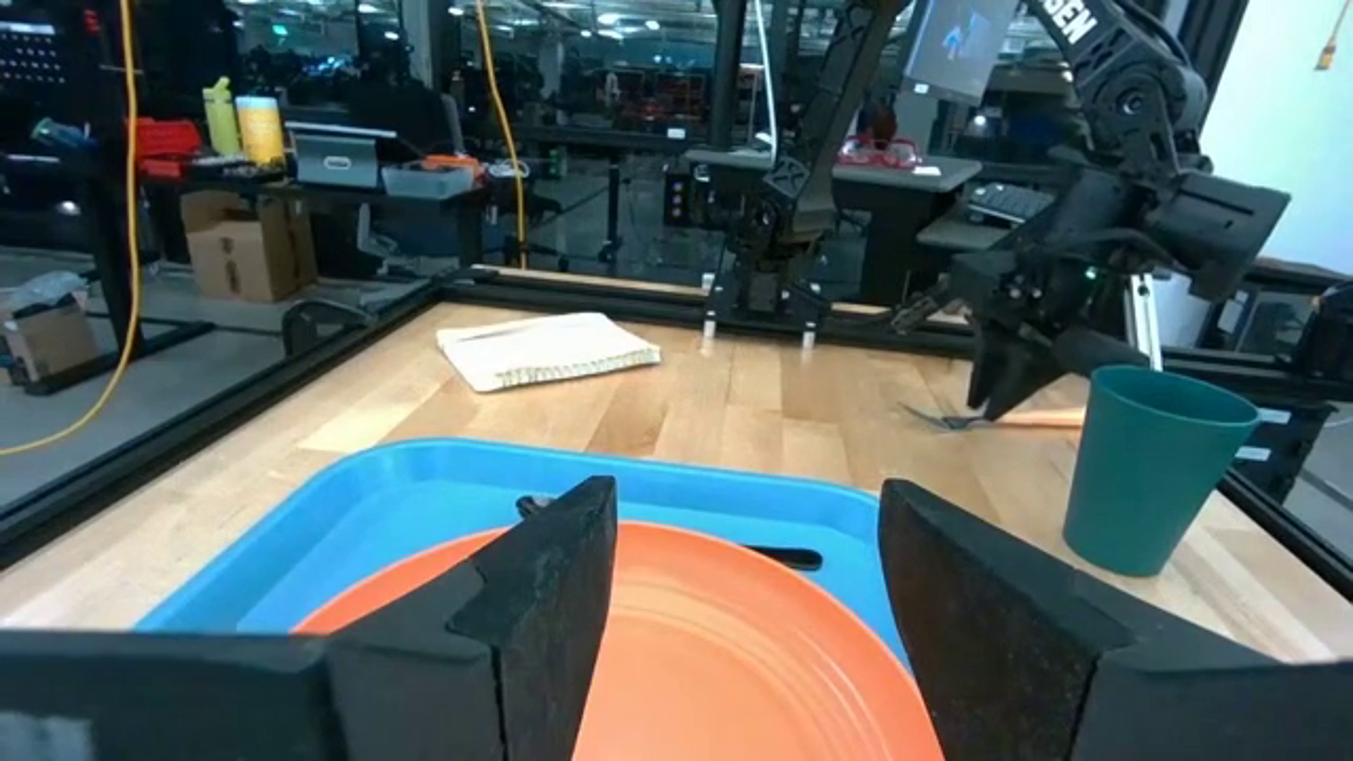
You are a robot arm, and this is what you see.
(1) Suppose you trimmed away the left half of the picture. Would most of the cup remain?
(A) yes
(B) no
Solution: (A)
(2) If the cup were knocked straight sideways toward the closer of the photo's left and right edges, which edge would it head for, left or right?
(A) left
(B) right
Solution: (B)
